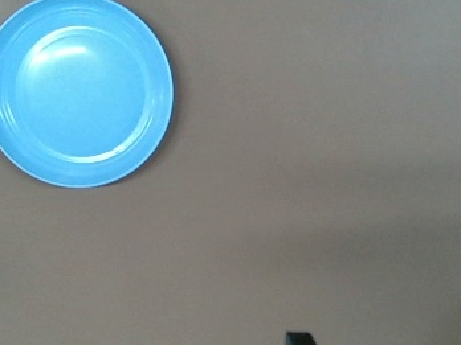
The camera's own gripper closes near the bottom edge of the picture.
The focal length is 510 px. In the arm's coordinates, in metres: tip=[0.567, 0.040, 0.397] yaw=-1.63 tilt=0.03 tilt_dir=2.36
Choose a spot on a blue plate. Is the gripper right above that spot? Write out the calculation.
Blue plate: pixel (78, 91)
Spot straight below the gripper: (167, 161)
Gap right in the image ≈ -0.093 m
Gap up in the image ≈ 0.077 m
Image right, in the arm's axes = (cos(yaw), sin(yaw)) = (cos(-1.63), sin(-1.63)) = (-0.059, -0.998)
Image up, in the arm's axes = (-sin(yaw), cos(yaw)) = (0.998, -0.059)
Move = gap right * image right + gap up * image up = -0.093 * (-0.059, -0.998) + 0.077 * (0.998, -0.059) = (0.082, 0.088) m
Target = tip + move = (0.567, 0.040) + (0.082, 0.088) = (0.649, 0.128) m
Length of the move = sqrt(0.082^2 + 0.088^2) = 0.120 m
Lined up (within 0.02 m)? 0.120 >= 0.02, so no
